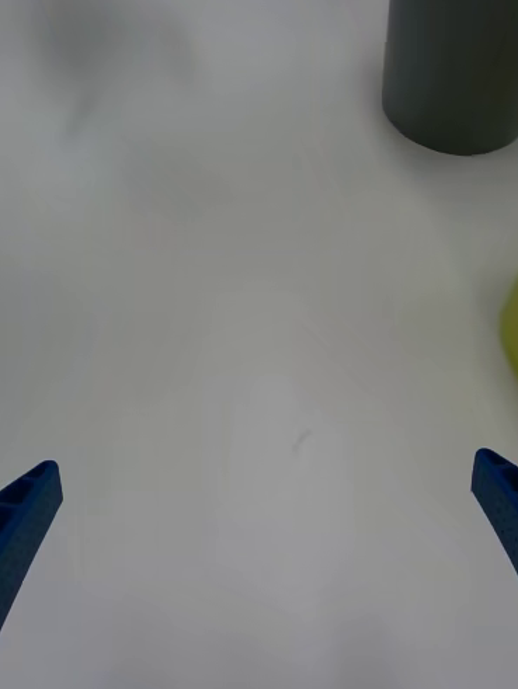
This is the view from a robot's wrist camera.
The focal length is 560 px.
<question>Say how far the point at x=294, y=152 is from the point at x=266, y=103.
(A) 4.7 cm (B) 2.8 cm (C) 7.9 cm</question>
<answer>(C) 7.9 cm</answer>
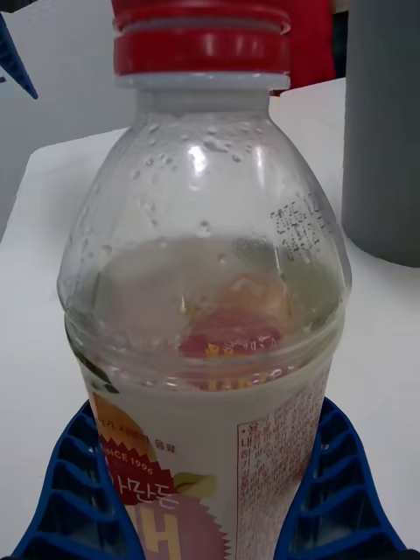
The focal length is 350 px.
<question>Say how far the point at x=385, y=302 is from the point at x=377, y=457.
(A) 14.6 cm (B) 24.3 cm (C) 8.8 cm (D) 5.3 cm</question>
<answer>(A) 14.6 cm</answer>
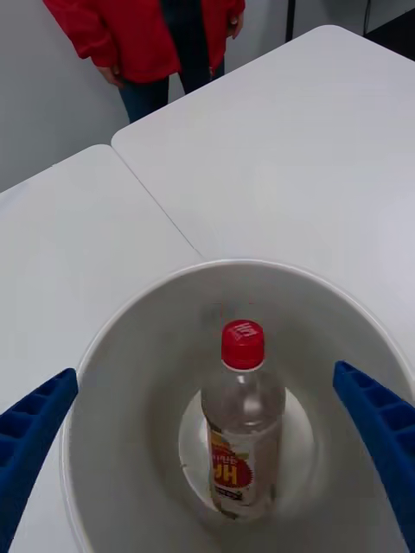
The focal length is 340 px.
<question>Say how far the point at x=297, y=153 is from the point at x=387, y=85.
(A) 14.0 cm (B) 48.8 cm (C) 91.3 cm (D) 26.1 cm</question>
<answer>(D) 26.1 cm</answer>
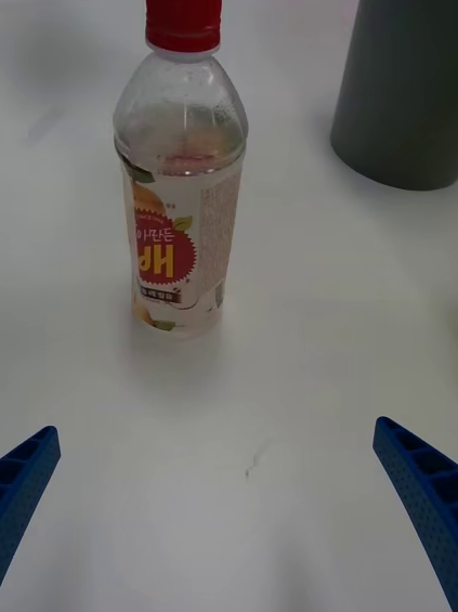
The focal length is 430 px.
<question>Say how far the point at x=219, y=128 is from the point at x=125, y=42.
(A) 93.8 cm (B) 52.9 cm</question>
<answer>(B) 52.9 cm</answer>
